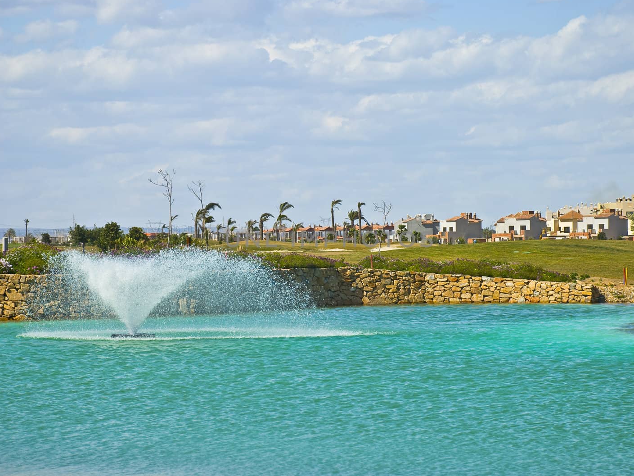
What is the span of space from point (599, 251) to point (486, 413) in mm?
49788

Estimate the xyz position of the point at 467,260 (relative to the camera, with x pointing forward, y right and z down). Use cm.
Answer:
(3499, 740, 111)

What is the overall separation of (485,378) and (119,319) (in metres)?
16.7

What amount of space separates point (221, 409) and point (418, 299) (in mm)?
21010

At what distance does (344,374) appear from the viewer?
623 inches

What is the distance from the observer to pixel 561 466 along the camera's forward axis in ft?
32.4

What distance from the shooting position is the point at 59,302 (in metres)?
28.3

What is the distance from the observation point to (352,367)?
54.4 feet

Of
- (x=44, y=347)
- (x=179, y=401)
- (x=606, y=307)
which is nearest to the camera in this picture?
(x=179, y=401)

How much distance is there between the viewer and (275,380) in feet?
50.1

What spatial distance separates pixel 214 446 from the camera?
10935 millimetres

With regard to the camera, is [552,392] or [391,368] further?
[391,368]

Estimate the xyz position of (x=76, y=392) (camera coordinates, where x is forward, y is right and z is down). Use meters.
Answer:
(14.37, -4.82, 3.09)

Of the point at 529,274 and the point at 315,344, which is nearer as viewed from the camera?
the point at 315,344

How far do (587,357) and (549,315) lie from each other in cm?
995

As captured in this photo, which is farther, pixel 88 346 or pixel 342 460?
pixel 88 346

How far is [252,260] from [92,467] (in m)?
21.9

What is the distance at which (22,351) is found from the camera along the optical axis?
1933 cm

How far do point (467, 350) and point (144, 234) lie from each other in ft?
138

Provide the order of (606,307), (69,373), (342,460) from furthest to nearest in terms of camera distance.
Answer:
1. (606,307)
2. (69,373)
3. (342,460)

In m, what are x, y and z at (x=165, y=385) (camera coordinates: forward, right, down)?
(14.85, -3.14, 3.07)

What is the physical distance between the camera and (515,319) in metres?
26.2

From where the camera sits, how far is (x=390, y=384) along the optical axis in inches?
581
